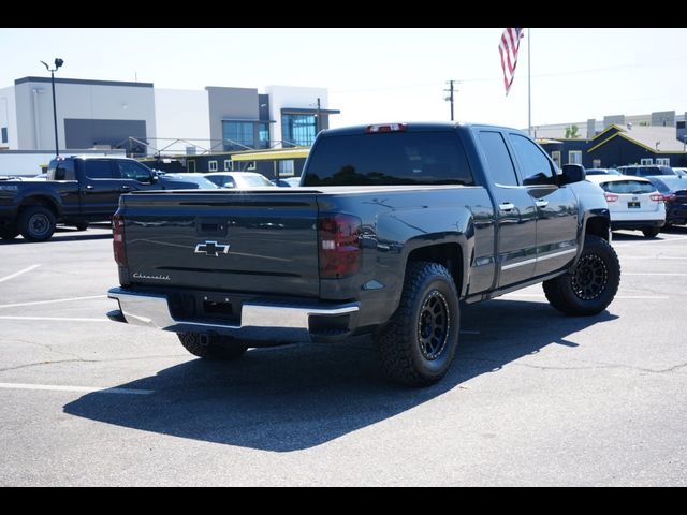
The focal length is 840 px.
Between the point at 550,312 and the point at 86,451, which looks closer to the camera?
the point at 86,451

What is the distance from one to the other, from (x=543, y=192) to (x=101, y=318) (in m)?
4.96

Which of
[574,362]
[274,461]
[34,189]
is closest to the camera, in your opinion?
[274,461]

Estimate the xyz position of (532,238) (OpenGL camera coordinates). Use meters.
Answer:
(1.74, 0.17, -7.68)

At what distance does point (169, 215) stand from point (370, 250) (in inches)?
59.4

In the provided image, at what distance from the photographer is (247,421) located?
211 inches

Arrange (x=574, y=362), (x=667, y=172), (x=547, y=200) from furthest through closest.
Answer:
(x=667, y=172)
(x=547, y=200)
(x=574, y=362)

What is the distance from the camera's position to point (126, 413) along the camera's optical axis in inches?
221

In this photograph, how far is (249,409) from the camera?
5664mm

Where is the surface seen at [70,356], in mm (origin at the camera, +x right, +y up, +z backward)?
(-2396, -871, -7336)

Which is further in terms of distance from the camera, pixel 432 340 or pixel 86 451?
pixel 432 340

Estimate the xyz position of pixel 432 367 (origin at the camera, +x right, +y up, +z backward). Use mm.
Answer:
(639, -795, -6039)

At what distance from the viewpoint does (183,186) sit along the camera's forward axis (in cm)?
2378

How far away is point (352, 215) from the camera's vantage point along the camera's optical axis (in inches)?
209

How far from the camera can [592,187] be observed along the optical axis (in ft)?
30.2

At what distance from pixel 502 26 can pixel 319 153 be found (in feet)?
6.87

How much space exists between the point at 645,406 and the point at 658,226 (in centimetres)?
1447

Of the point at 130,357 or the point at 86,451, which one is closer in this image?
the point at 86,451

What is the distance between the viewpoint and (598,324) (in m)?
8.46

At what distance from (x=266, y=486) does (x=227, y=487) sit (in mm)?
202

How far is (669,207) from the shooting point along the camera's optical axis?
67.8ft

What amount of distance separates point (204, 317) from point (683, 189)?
58.5ft

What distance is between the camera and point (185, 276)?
5887 mm
